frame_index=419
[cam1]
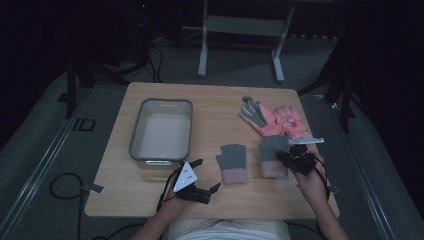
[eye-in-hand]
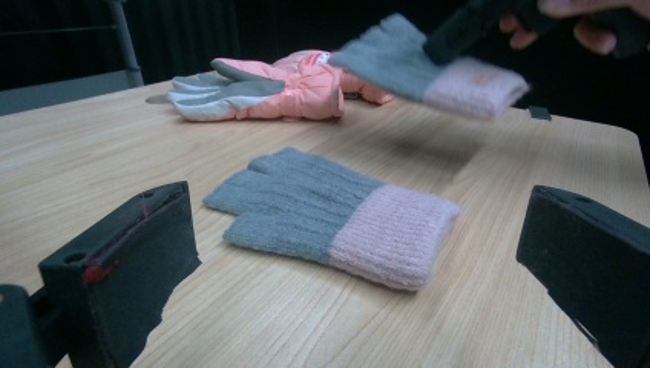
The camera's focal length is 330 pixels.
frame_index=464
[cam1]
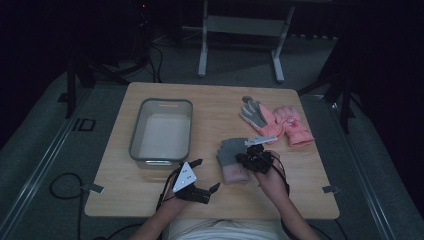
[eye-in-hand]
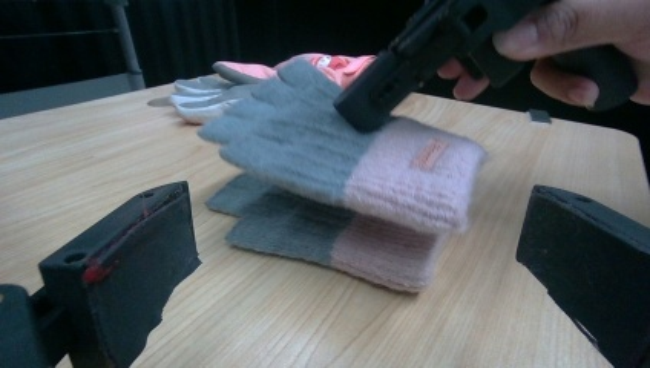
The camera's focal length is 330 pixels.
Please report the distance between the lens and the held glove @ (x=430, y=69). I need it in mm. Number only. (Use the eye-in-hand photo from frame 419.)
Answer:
261
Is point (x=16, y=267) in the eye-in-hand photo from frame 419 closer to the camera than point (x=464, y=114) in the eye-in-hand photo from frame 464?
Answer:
Yep.
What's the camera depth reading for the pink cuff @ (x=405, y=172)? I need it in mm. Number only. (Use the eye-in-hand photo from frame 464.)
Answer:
153
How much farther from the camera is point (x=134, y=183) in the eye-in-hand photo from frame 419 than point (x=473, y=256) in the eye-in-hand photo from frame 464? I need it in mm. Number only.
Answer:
65
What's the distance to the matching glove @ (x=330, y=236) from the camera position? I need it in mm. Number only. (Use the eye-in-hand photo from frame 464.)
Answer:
191
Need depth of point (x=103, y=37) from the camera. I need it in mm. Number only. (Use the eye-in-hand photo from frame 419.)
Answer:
1466
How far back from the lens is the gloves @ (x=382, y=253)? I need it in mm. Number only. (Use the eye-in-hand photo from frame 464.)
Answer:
177
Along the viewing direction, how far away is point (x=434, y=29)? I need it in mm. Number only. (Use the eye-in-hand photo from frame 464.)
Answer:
147
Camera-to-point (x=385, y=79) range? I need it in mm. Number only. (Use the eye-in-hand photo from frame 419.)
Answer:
266
